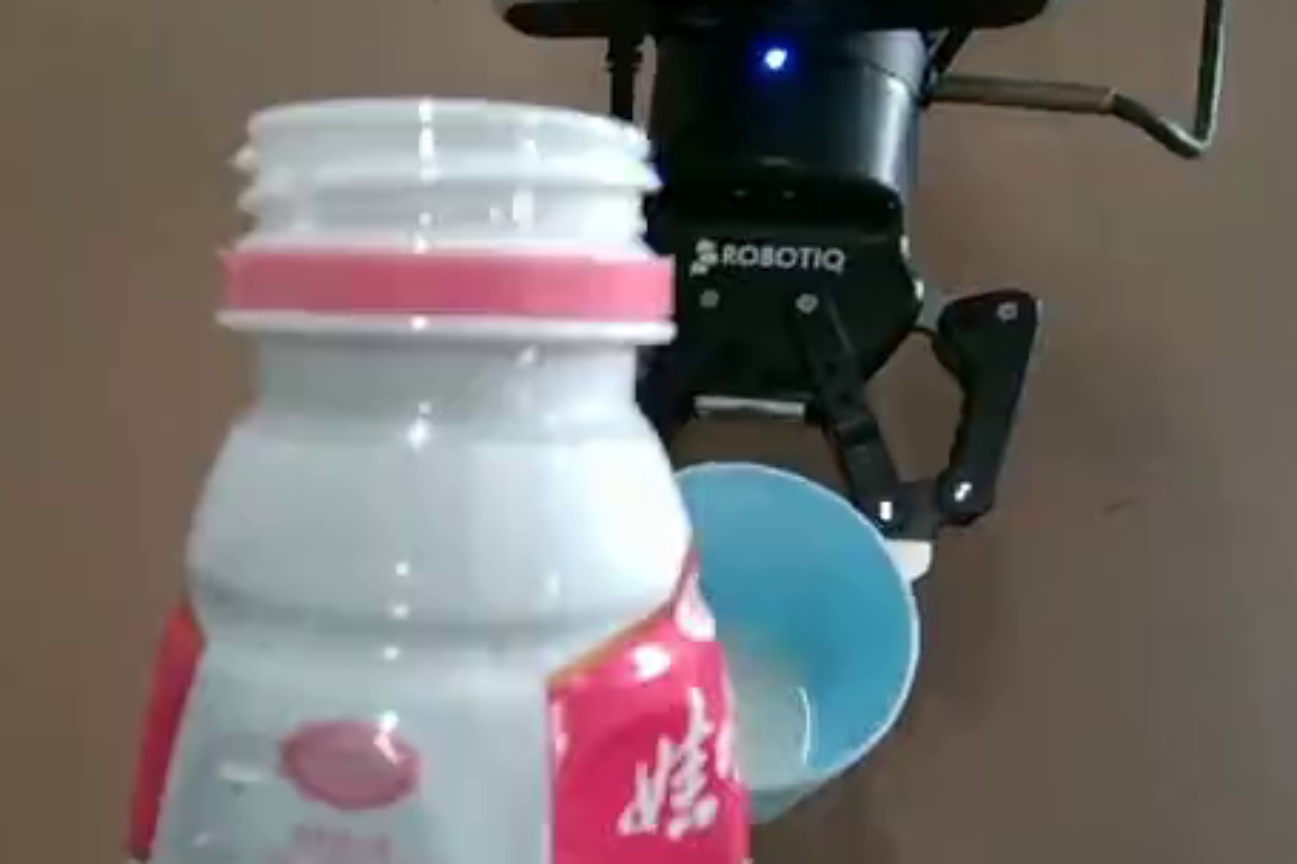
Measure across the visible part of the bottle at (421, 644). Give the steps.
Physical size ~ 4.6 cm
Endpoints: (163, 644), (714, 644)
Size in the image = 714 - 163 = 551 px
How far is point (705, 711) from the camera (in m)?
0.09
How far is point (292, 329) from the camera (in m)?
0.09
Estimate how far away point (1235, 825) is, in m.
0.30
